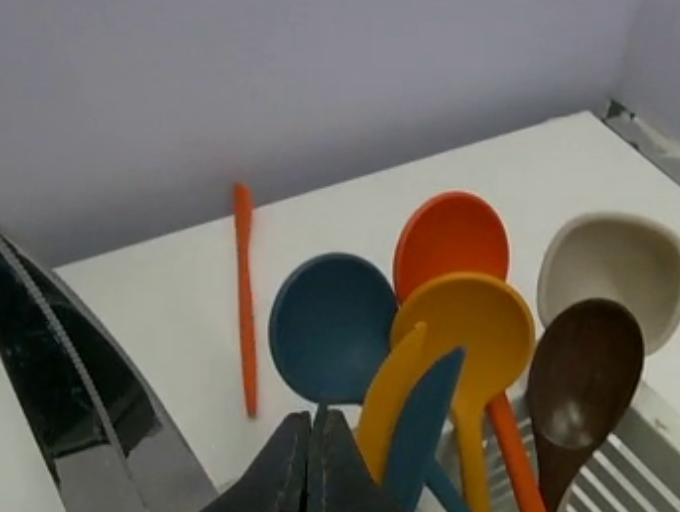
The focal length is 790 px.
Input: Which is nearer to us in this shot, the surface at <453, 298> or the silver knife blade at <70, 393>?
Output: the silver knife blade at <70, 393>
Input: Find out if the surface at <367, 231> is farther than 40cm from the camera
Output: yes
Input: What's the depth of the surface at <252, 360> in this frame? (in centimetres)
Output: 41.4cm
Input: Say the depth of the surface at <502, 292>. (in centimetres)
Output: 21.6cm
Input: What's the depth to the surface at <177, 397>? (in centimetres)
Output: 39.9cm
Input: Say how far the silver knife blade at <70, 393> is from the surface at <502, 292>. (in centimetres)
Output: 11.6cm
